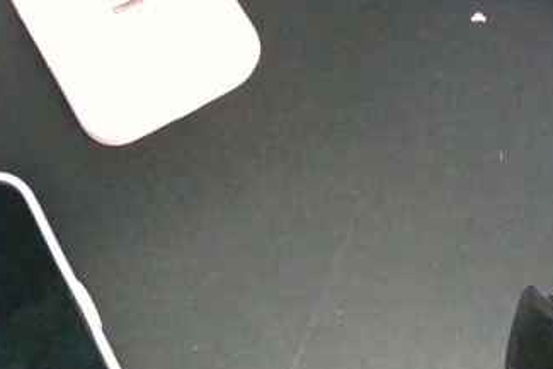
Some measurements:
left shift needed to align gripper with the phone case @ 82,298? Yes
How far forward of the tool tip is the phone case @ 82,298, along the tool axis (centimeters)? Around 10.1 cm
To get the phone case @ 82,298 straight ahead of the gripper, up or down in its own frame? Down
